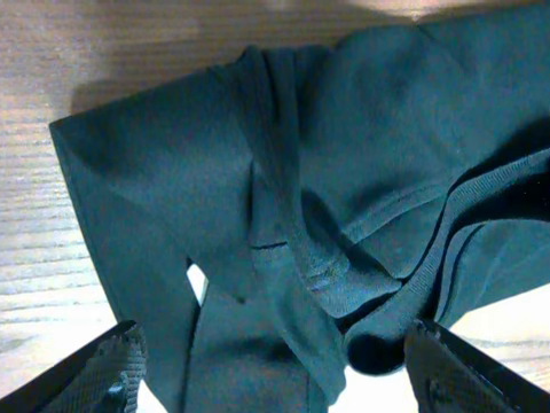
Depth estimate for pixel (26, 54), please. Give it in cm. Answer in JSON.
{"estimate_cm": 14.5}
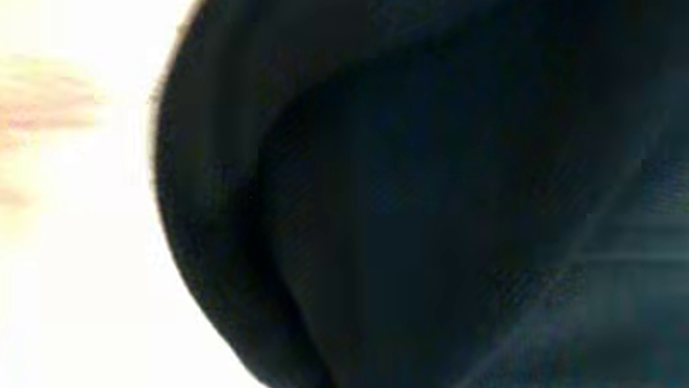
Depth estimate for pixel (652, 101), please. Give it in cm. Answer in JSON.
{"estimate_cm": 10.2}
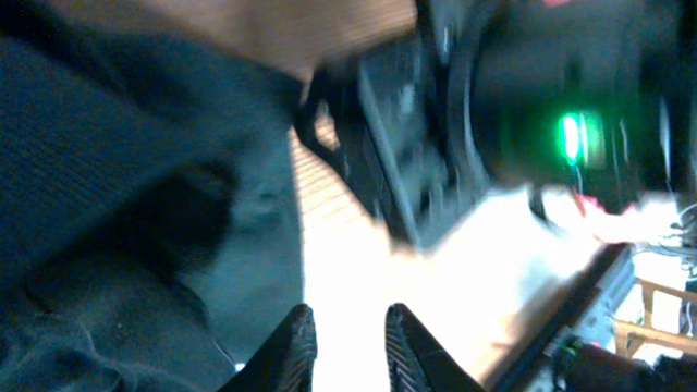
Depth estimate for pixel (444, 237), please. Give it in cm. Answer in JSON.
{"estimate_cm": 11.7}
